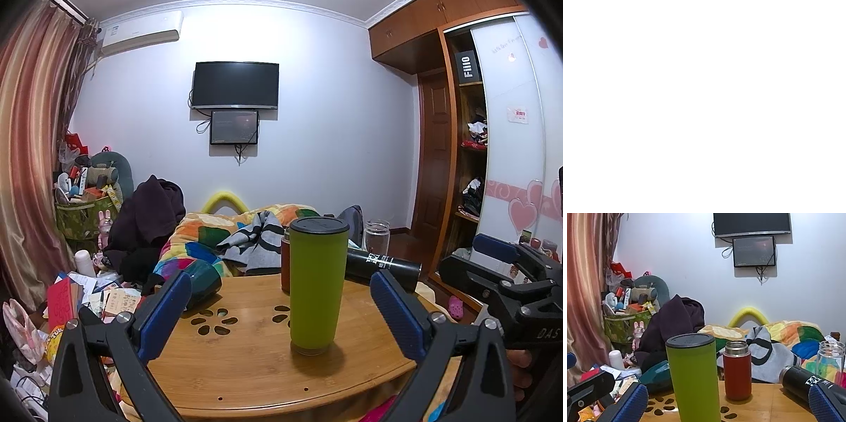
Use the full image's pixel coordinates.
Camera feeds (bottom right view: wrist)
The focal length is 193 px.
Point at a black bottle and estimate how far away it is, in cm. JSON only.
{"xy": [801, 379], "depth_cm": 37.5}
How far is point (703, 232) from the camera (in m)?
1.808
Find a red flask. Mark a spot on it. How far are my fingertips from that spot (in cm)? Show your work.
Where the fingertips would meet: at (728, 384), depth ≈ 12.9 cm
Red flask: at (737, 370), depth ≈ 39.3 cm
Forward = object depth − fingertip depth = 39.3 − 12.9 = 26.4 cm
Right of the fingertips ≈ 2.1 cm
Down from the fingertips ≈ 4.6 cm
Straight-line distance = √(forward² + right² + down²) = √(26.4² + 2.1² + 4.6²) = 26.9 cm
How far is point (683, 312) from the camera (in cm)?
115.5
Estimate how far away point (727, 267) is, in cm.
186.6
